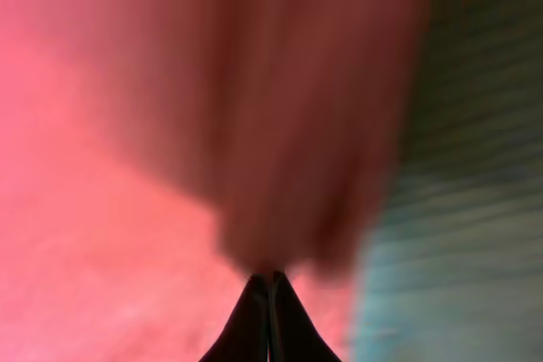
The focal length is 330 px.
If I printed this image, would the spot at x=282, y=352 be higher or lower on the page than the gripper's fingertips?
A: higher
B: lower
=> B
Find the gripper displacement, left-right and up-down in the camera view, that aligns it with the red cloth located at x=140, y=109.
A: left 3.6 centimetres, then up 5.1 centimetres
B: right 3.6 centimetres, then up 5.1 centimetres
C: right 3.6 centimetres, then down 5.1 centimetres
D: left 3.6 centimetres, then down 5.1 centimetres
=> A
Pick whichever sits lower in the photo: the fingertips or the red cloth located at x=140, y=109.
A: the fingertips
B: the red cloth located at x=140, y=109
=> A
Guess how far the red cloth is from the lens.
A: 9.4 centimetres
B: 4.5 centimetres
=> A
